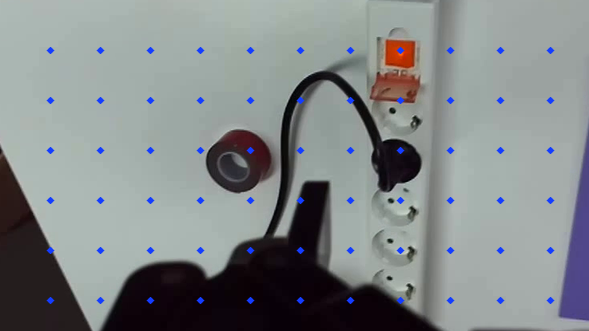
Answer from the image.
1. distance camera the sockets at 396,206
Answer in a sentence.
The distance from the camera to the sockets at 396,206 is 479 mm.
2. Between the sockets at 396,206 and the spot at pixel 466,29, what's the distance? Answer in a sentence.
Taking depth into account, the sockets at 396,206 and the spot at pixel 466,29 are 154 mm apart.
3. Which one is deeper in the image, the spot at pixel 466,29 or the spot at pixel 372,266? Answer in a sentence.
Depth comparison of the spot at pixel 372,266 and the spot at pixel 466,29: the farther is the spot at pixel 372,266.
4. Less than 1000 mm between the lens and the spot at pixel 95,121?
yes
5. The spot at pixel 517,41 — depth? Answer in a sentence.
The spot at pixel 517,41 is at a depth of 417 mm.
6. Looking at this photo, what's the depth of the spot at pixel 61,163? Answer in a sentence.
The spot at pixel 61,163 is at a depth of 623 mm.
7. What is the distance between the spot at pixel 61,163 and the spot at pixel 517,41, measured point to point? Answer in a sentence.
Going straight from the spot at pixel 61,163 to the spot at pixel 517,41 covers 453 mm.
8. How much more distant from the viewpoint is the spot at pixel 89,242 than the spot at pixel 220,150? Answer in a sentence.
Behind the spot at pixel 220,150, at a greater camera distance, sits the spot at pixel 89,242, by 143 mm.
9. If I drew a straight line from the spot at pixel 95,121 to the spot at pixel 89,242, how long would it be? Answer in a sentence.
The 3D distance between the spot at pixel 95,121 and the spot at pixel 89,242 comes to 151 mm.
